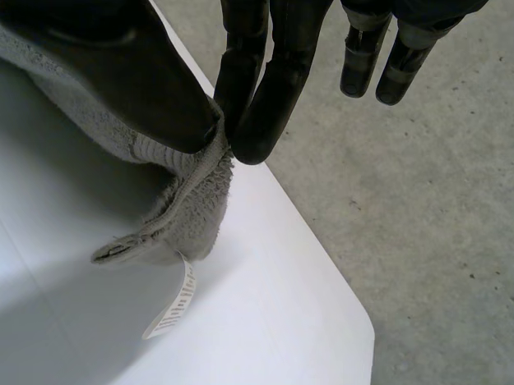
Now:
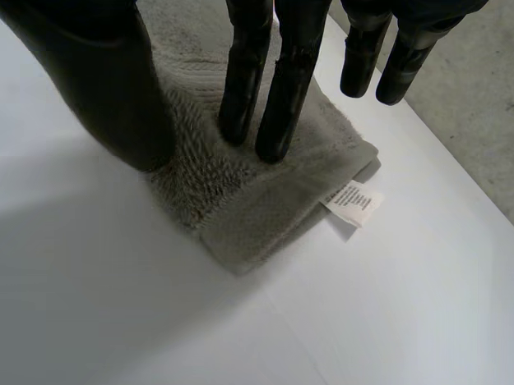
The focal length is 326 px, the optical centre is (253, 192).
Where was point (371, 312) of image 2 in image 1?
out of view
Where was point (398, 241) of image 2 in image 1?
[237, 336]
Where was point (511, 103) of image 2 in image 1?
[352, 200]
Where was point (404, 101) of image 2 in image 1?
[280, 187]
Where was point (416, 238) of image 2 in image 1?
[254, 329]
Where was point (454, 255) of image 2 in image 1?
[286, 336]
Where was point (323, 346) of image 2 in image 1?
out of view
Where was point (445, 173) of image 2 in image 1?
[301, 255]
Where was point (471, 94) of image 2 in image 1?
[327, 189]
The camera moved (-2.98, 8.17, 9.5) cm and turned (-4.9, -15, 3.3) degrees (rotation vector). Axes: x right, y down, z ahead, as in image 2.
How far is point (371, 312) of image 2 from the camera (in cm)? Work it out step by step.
In image 1: out of view, so can't triangulate
Estimated depth ≈ 19.1 cm
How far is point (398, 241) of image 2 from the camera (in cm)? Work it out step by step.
In image 1: (237, 336)
Lens distortion: small
Corrected for the turn = (237, 336) rotated by (4.9, 15, -3.3) degrees = (330, 305)
Shift in x = 330 - 398 = -68 px
Pixels from centre = 330 - 253 = 77 px
Depth = (focal length * move right - pixels from centre * move ahead) / shift = (326 * (-2.98) - 77 * 9.5) / (-68) = (-971.48 - 731.5) / (-68) = -1702.98 / (-68) = 25.0 cm
